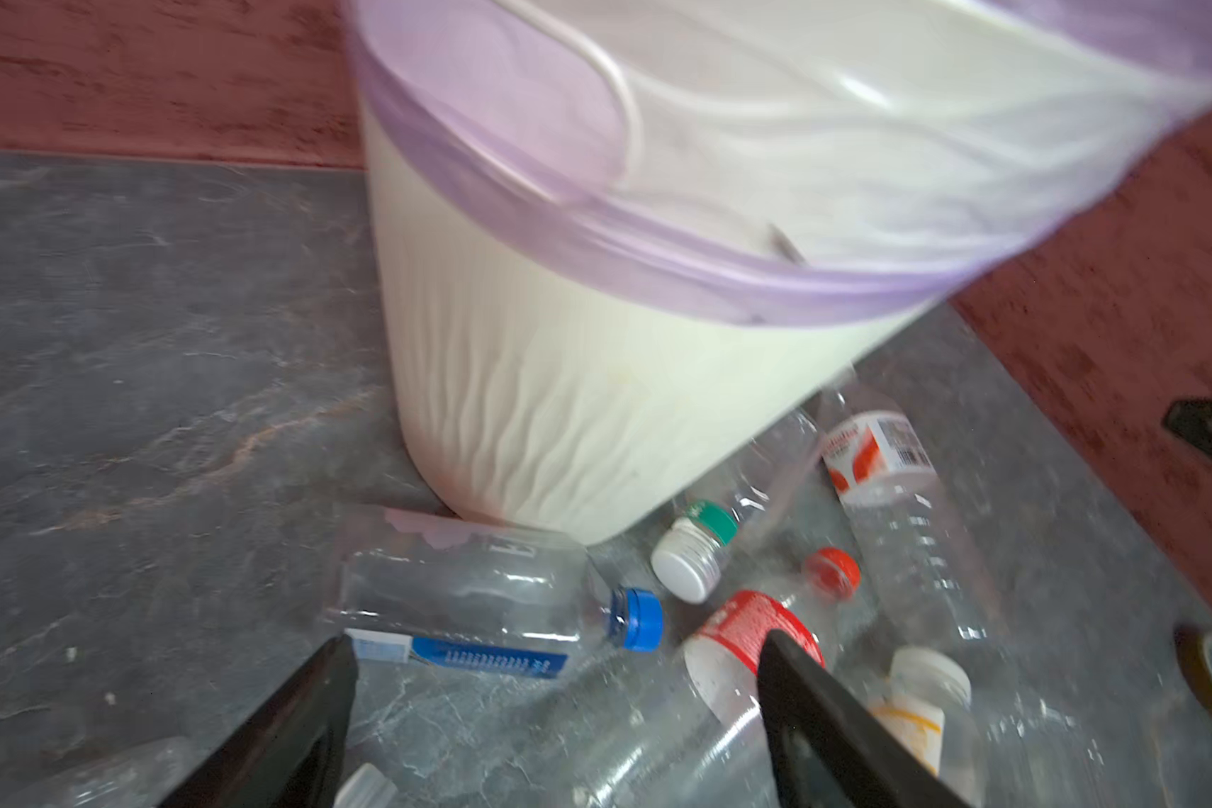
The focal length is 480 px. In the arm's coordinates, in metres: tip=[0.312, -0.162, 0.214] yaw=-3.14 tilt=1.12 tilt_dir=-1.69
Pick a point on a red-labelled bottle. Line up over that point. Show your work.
Red-labelled bottle: pixel (750, 629)
Spot straight below the gripper: (455, 732)
Gap right in the image ≈ 0.152 m
Gap up in the image ≈ 0.042 m
Image right, in the arm's axes = (cos(yaw), sin(yaw)) = (cos(-3.14), sin(-3.14)) = (-1.000, -0.002)
Image up, in the arm's axes = (-sin(yaw), cos(yaw)) = (0.002, -1.000)
Move = gap right × image right + gap up × image up = 0.152 × (-1.000, -0.002) + 0.042 × (0.002, -1.000) = (-0.152, -0.042) m
New position = tip + move = (0.312, -0.162) + (-0.152, -0.042) = (0.160, -0.204) m
Distance to move = √((-0.152)² + (-0.042)²) = 0.158 m
Lined up before the move (within 0.02 m)? 0.158 ≥ 0.02, so no
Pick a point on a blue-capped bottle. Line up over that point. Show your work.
Blue-capped bottle: pixel (470, 597)
Spot straight below the gripper: (455, 732)
Gap right in the image ≈ -0.004 m
Gap up in the image ≈ 0.048 m
Image right, in the arm's axes = (cos(yaw), sin(yaw)) = (cos(-3.14), sin(-3.14)) = (-1.000, -0.002)
Image up, in the arm's axes = (-sin(yaw), cos(yaw)) = (0.002, -1.000)
Move = gap right × image right + gap up × image up = -0.004 × (-1.000, -0.002) + 0.048 × (0.002, -1.000) = (0.004, -0.048) m
New position = tip + move = (0.312, -0.162) + (0.004, -0.048) = (0.316, -0.210) m
Distance to move = √(0.004² + (-0.048)²) = 0.048 m
Lined up before the move (within 0.02 m)? 0.048 ≥ 0.02, so no
